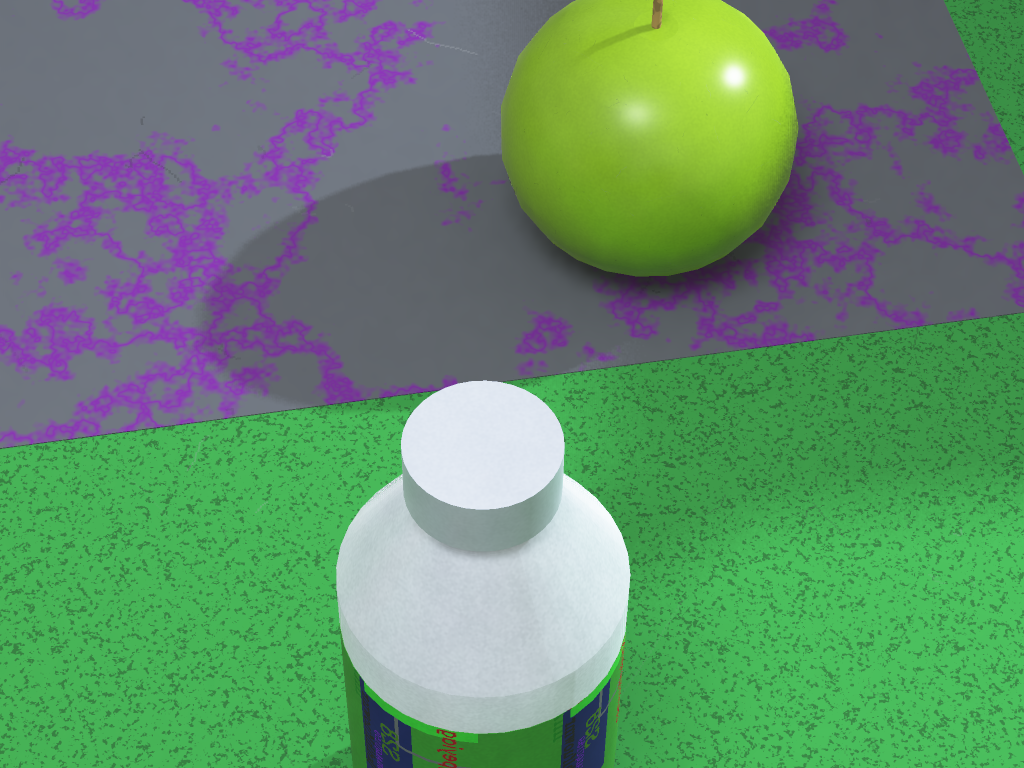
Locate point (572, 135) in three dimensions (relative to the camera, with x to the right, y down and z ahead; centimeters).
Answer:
(1.5, -6.3, 56.3)

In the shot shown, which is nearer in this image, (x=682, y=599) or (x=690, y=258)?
(x=682, y=599)

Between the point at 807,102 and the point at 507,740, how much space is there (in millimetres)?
287

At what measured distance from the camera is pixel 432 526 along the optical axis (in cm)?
40.5

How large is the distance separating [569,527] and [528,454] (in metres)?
0.022

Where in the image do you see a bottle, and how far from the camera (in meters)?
[483,597], 0.411 meters

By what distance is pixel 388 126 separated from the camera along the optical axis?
649 millimetres

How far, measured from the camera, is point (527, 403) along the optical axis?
411 mm

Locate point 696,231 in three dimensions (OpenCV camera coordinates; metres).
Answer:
(0.048, -0.039, 0.572)

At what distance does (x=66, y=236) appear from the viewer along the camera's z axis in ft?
2.033

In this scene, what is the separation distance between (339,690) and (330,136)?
189mm

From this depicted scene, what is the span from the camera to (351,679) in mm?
445

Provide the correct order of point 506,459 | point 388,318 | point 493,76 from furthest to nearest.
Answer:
point 493,76 → point 388,318 → point 506,459

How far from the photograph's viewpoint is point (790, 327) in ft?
1.970

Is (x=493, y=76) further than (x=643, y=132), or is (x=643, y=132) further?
(x=493, y=76)

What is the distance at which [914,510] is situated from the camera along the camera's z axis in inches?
22.12

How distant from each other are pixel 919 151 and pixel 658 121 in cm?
12.0

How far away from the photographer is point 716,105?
56.0cm
